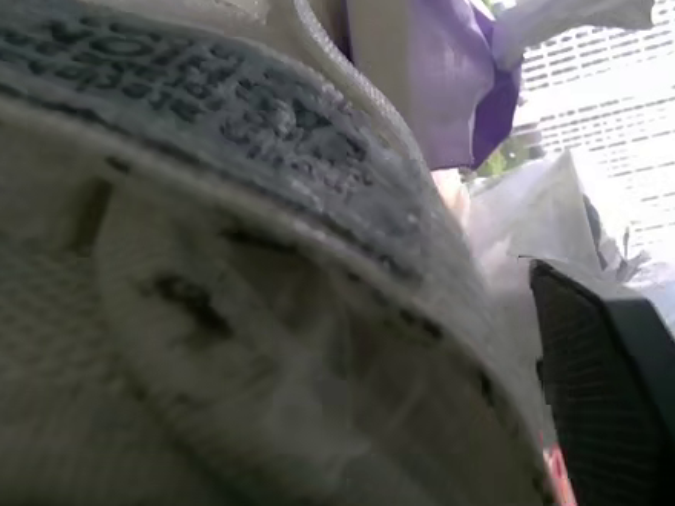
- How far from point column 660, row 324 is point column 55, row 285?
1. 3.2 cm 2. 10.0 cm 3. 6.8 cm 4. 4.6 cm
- 3
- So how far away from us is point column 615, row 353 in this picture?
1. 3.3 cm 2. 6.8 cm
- 2
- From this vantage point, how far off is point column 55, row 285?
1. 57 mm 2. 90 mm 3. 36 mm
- 1
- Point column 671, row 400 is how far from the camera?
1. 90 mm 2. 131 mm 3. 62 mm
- 3
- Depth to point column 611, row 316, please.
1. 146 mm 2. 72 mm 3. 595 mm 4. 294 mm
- 2
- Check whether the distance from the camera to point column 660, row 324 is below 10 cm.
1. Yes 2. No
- 1
